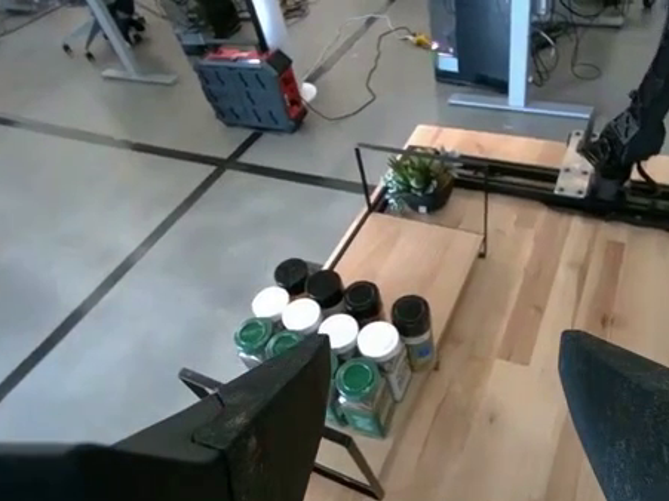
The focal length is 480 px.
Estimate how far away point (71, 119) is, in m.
3.04
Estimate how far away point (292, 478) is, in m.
0.08
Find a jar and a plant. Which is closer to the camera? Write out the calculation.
Jar: pixel (381, 347), depth ~ 50.9 cm
Plant: pixel (417, 175), depth ~ 79.8 cm
Comparison: 50.9 < 79.8
Answer: jar
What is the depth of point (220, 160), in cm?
251.5
